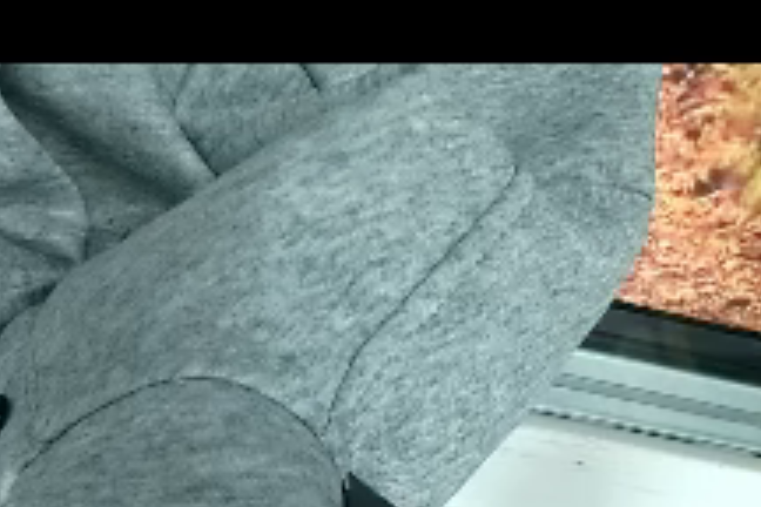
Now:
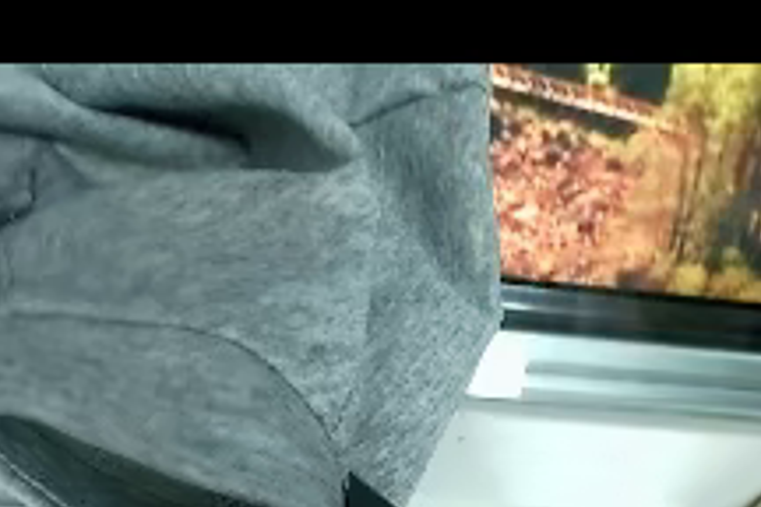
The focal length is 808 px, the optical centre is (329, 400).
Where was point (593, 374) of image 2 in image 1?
[721, 412]
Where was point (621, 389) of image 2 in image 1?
[746, 429]
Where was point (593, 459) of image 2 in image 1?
[707, 497]
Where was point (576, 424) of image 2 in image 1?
[697, 460]
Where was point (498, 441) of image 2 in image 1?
[617, 470]
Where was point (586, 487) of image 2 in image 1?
out of view
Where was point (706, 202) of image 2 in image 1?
out of view
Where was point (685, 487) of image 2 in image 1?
out of view
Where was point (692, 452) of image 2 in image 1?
out of view
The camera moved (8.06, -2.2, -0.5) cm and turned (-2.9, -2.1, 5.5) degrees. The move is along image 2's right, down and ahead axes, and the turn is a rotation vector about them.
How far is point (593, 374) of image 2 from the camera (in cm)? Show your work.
Same point in image 1: (721, 412)
Lens distortion: small
With the camera's turn undone = (721, 412) rotated by (2.9, 2.1, -5.5) degrees = (756, 331)
Disparity in x = 756 − 593 = 163 px
Pixels from centre = 756 − 329 = 427 px
Depth = (focal length × move right − pixels from centre × move ahead) / disparity = (808 × 8.06 − 427 × (-0.5)) / 163 = (6512.48 − (-213.5)) / 163 = 6725.98 / 163 = 41.3 cm
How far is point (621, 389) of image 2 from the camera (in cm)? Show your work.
Same point in image 1: (746, 429)
Lens distortion: small
With the camera's turn undone = (746, 429) rotated by (2.9, 2.1, -5.5) degrees = (783, 346)
Disparity in x = 783 − 621 = 162 px
Pixels from centre = 783 − 329 = 454 px
Depth = (focal length × move right − pixels from centre × move ahead) / disparity = (808 × 8.06 − 454 × (-0.5)) / 162 = (6512.48 − (-227)) / 162 = 6739.48 / 162 = 41.6 cm
